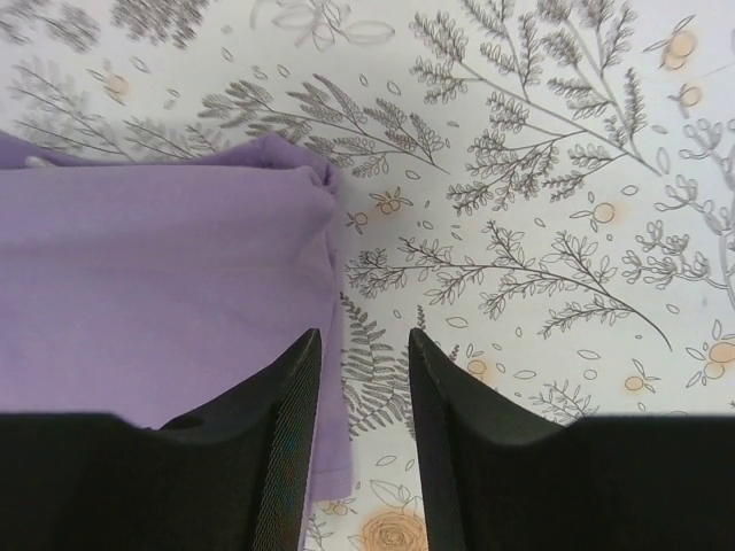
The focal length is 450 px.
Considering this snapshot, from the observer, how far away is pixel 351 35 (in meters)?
0.184

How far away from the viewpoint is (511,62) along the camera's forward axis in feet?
0.600

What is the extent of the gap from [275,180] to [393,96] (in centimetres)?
6.2

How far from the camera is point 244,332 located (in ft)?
0.702

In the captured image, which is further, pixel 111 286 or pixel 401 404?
pixel 401 404

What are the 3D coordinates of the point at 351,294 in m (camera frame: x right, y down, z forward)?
(-0.008, 0.007, 0.221)

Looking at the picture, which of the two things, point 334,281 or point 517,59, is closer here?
point 517,59

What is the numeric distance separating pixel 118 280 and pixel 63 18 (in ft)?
0.375

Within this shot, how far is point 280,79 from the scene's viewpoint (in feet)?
0.630

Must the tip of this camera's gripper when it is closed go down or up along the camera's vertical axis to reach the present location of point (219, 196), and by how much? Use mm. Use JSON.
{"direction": "up", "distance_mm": 53}

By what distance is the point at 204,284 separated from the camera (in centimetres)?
20.4

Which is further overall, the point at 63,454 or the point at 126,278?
the point at 126,278

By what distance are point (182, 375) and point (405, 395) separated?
11.4 cm

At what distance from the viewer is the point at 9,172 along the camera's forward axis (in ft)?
0.607

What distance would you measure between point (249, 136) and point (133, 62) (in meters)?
0.058

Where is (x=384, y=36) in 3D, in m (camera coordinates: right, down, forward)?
(0.007, -0.100, 0.184)

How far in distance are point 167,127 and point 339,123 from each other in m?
0.079

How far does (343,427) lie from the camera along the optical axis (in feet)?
0.801

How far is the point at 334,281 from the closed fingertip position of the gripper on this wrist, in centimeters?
7.4

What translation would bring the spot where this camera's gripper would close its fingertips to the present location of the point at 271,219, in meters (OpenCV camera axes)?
(-0.039, -0.045, 0.039)

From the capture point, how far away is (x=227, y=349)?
21.8 cm

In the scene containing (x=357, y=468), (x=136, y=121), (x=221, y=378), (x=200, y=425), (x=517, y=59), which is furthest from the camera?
(x=357, y=468)

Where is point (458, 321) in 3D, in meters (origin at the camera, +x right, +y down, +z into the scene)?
(0.044, 0.020, 0.221)

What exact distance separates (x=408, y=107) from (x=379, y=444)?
17.4 cm

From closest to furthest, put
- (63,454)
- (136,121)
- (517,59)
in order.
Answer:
1. (63,454)
2. (517,59)
3. (136,121)

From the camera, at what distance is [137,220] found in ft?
0.600

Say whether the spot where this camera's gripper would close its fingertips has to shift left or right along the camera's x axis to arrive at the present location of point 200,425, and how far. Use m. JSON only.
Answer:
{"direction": "left", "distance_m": 0.025}
